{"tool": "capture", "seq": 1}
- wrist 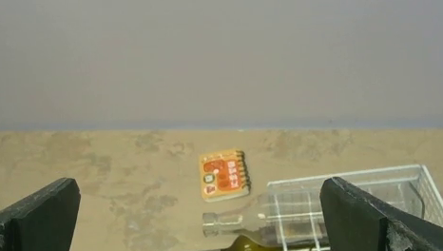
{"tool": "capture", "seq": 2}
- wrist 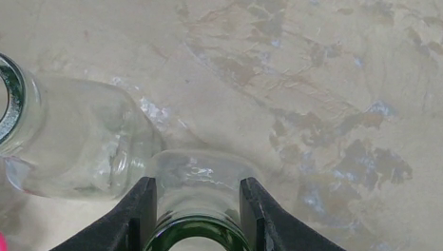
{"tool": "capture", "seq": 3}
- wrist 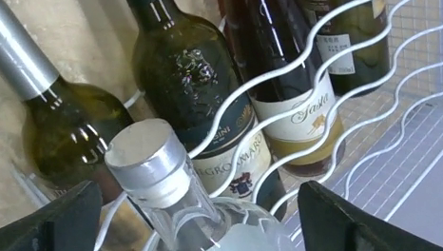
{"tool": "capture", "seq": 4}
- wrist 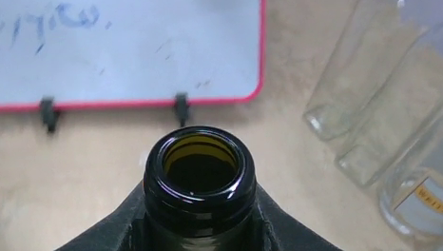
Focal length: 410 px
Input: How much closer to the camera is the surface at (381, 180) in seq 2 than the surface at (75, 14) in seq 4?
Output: 3.2 inches
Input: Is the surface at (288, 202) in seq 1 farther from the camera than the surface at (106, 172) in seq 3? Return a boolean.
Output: true
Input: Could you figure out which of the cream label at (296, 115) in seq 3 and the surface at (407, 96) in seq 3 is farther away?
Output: the surface at (407, 96) in seq 3
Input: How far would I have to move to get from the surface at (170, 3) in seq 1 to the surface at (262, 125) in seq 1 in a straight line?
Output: 12.0 inches
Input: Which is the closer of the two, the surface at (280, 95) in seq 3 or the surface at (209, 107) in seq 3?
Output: the surface at (209, 107) in seq 3
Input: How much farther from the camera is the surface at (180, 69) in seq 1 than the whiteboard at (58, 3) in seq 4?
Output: 13.0 inches
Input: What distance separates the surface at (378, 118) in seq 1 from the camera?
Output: 31.1 inches
